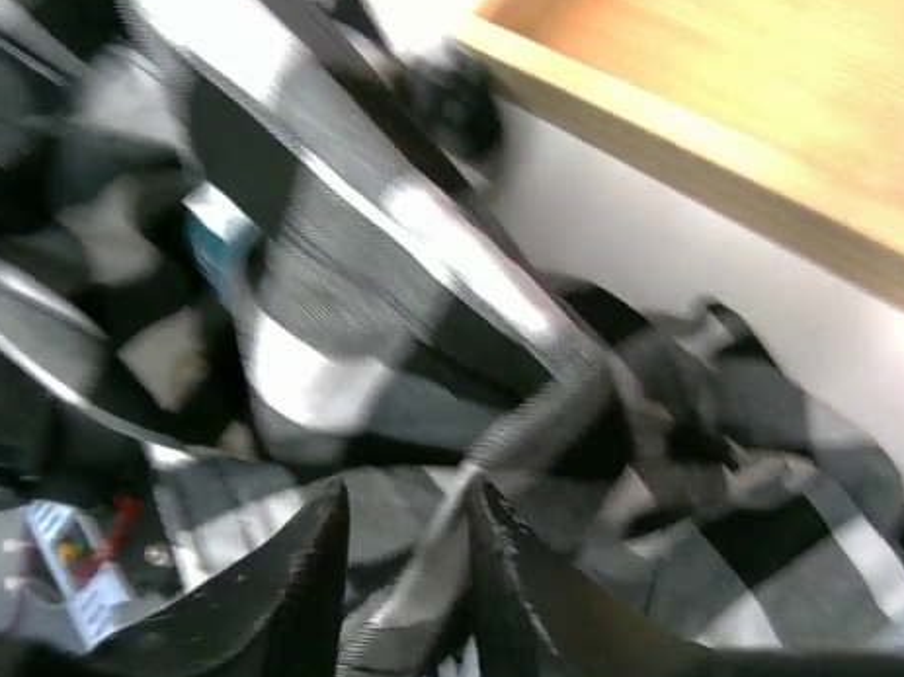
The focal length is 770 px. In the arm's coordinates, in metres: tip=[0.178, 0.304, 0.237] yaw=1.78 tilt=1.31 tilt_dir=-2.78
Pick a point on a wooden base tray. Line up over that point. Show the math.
Wooden base tray: pixel (813, 71)
Spot straight below the gripper: (656, 613)
Error right in the picture ≈ 0.106 m
Error up in the picture ≈ 0.244 m
Picture right, in the arm's axes = (cos(yaw), sin(yaw)) = (cos(1.78), sin(1.78)) = (-0.208, 0.978)
Picture up, in the arm's axes = (-sin(yaw), cos(yaw)) = (-0.978, -0.208)
Move = error right × picture right + error up × picture up = 0.106 × (-0.208, 0.978) + 0.244 × (-0.978, -0.208) = (-0.261, 0.053) m
Goal = tip + move = (0.178, 0.304) + (-0.261, 0.053) = (-0.083, 0.357) m
Length of the move = √((-0.261)² + 0.053²) = 0.266 m
Already lined up (within 0.02 m)? 0.266 ≥ 0.02, so no
